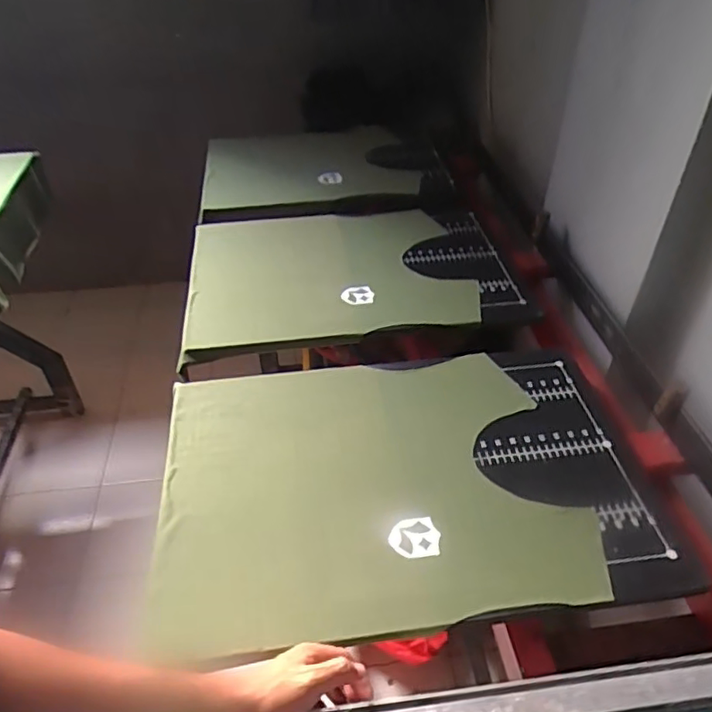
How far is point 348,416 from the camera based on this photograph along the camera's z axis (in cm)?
80.7

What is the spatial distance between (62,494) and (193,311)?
3.204 feet

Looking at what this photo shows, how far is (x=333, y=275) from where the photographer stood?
1038mm

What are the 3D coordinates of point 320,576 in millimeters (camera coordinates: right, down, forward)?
(-38, 240, 638)

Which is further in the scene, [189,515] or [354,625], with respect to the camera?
[189,515]

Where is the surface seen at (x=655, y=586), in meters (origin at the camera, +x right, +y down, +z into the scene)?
(0.317, 0.244, 0.624)

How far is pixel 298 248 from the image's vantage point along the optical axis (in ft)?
3.667

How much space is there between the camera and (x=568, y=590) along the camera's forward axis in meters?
0.613

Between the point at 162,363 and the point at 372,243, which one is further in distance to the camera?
the point at 162,363

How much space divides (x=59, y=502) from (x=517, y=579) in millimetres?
1467

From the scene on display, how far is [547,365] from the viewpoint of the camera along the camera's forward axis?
865mm

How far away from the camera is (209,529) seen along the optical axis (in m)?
0.680

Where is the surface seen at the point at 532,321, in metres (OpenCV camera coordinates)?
(0.281, -0.055, 0.940)

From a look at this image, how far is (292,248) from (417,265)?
24.1cm

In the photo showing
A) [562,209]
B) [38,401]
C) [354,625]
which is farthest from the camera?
[38,401]

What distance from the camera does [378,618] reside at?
599 millimetres

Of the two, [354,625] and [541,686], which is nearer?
[541,686]

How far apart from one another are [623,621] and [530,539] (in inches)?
6.75

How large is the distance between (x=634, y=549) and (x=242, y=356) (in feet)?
1.933

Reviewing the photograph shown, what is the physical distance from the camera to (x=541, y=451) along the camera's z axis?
759 mm

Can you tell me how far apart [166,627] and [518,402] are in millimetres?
517

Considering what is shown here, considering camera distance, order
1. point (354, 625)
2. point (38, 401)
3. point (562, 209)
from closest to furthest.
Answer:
point (354, 625)
point (562, 209)
point (38, 401)

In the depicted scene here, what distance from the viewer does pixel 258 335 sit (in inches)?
36.18
